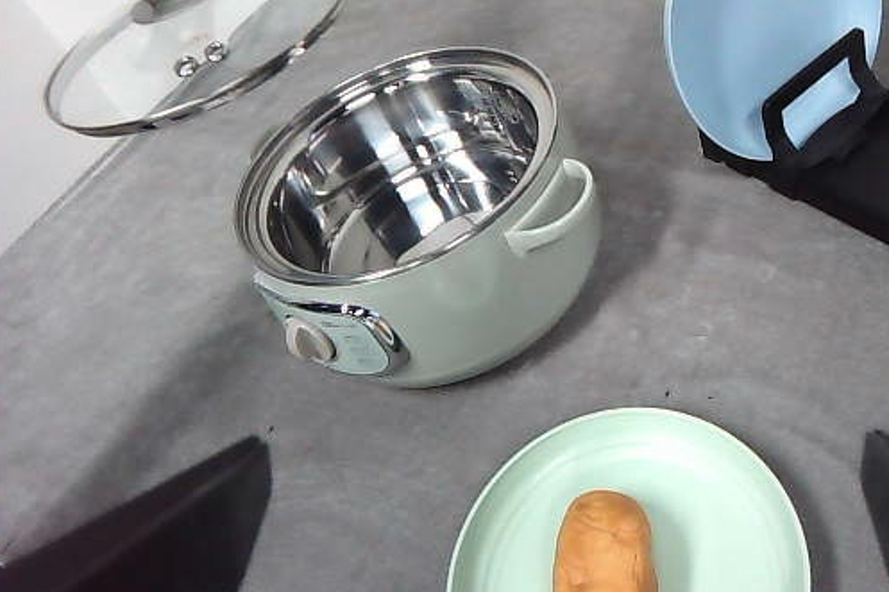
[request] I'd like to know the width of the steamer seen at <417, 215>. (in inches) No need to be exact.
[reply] 9 in
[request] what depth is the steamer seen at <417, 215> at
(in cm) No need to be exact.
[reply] 65 cm
